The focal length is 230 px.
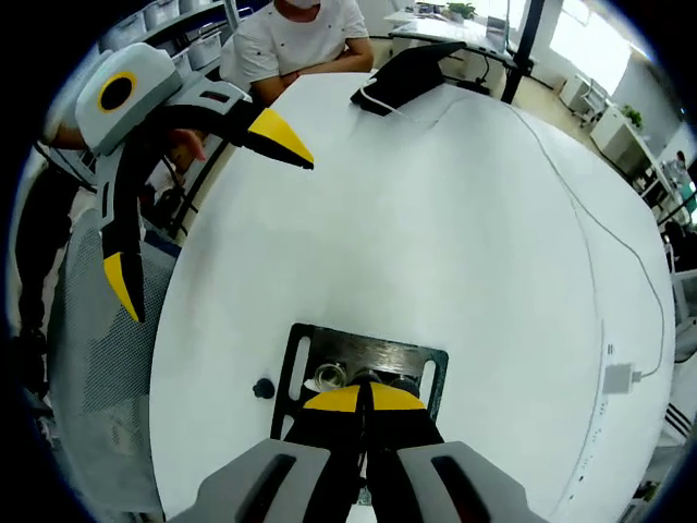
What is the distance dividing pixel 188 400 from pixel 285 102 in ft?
1.576

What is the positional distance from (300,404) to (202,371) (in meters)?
0.112

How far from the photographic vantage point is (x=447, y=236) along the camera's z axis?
218mm

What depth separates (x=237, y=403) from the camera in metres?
0.172

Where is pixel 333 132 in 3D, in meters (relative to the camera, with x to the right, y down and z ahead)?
(-0.035, -0.202, 0.277)

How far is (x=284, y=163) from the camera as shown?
0.261 meters

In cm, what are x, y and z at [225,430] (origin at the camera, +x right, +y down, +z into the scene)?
(-13.1, 15.2, 16.1)

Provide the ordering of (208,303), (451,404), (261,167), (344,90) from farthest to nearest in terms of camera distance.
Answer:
(344,90) > (261,167) > (208,303) > (451,404)

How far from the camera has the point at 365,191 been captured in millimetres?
239

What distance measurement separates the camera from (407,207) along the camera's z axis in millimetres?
230

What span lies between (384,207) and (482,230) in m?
0.109

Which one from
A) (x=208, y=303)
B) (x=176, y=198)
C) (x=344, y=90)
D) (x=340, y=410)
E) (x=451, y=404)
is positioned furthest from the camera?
(x=176, y=198)

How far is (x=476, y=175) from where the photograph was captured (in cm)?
24.4

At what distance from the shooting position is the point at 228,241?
22.8cm

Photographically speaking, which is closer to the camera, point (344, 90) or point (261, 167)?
point (261, 167)

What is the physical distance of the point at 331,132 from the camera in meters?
0.278

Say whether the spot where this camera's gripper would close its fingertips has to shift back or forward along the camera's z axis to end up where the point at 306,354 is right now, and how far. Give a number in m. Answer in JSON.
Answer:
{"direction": "forward", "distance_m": 0.060}

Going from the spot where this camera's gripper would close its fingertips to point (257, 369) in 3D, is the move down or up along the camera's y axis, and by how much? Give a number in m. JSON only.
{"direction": "down", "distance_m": 0.023}

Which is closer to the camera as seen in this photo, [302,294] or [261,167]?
[302,294]

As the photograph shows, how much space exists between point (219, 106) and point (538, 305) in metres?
0.327

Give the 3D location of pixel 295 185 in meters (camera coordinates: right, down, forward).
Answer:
(-0.073, -0.105, 0.247)

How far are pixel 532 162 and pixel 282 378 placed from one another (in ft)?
1.443

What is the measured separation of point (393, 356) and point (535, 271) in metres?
0.192

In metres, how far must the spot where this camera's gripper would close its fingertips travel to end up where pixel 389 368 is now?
0.022

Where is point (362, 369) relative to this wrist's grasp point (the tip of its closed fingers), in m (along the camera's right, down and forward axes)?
(-0.002, -0.002, 0.014)

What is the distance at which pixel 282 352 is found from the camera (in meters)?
0.188

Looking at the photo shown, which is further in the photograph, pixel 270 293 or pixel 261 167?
pixel 261 167
